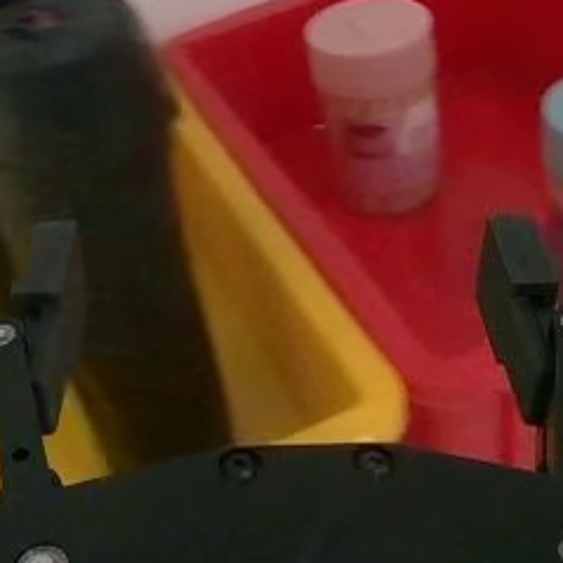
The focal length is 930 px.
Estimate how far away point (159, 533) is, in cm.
11.0
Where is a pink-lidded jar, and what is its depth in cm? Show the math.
Pixel: (368, 43)
Edges: (322, 109), (435, 100)
Size in pixels = sqrt((435 - 322)**2 + (109 - 100)**2) = 113 px
Real size ~ 4.7 cm
Depth = focal length * real size / size in pixels = 930 * 4.7 / 113 = 38.7 cm
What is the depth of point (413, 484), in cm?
11.5
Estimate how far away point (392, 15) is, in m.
0.388
